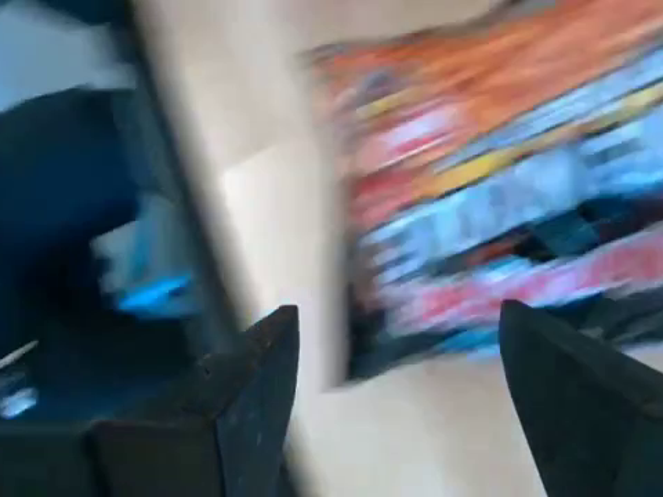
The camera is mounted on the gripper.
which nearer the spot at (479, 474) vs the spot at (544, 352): the spot at (544, 352)
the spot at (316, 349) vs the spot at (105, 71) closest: the spot at (316, 349)
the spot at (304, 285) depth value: 8 inches
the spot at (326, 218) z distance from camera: 8 inches
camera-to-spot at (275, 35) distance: 8 inches
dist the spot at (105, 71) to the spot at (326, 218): 6 inches
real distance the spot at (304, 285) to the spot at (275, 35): 4 inches
